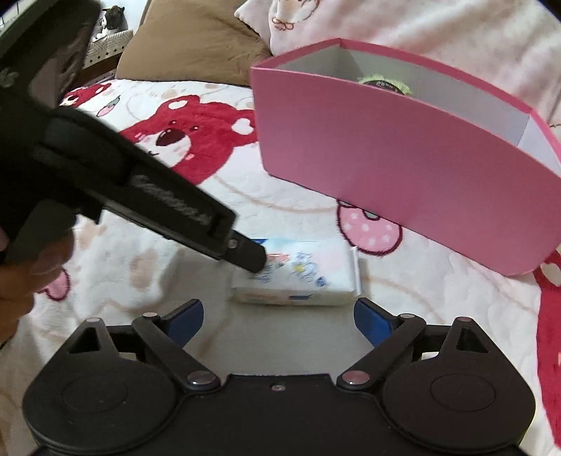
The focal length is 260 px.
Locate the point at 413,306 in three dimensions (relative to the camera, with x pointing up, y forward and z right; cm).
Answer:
(-4.2, 16.3, 9.5)

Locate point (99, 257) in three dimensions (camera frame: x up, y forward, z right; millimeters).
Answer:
(-10, 191, -155)

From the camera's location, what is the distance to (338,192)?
221 millimetres

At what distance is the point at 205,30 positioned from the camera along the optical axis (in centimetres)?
38.1

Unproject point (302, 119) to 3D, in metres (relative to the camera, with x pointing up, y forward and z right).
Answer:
(0.096, 0.183, 0.019)

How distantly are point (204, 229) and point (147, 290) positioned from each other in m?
0.114

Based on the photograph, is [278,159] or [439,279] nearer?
[439,279]

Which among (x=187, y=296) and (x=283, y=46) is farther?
(x=283, y=46)

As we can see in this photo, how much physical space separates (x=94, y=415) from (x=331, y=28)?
0.446 metres

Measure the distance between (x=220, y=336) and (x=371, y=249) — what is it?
0.417ft

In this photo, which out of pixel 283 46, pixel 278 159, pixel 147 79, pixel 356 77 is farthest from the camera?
pixel 147 79

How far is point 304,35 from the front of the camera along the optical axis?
30.5 cm

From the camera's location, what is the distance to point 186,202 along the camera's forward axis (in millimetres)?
85

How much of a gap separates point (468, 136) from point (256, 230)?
0.171m

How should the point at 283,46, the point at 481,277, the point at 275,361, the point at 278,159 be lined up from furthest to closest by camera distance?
the point at 283,46, the point at 278,159, the point at 481,277, the point at 275,361

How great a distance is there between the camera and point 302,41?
312mm

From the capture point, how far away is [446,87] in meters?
0.235

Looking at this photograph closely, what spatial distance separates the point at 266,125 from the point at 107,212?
0.583ft

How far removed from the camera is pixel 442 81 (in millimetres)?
232

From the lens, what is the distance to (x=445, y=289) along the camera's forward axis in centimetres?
16.8

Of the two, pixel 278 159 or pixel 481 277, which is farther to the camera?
pixel 278 159

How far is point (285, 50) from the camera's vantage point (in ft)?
1.100

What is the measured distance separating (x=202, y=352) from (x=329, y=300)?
86 mm
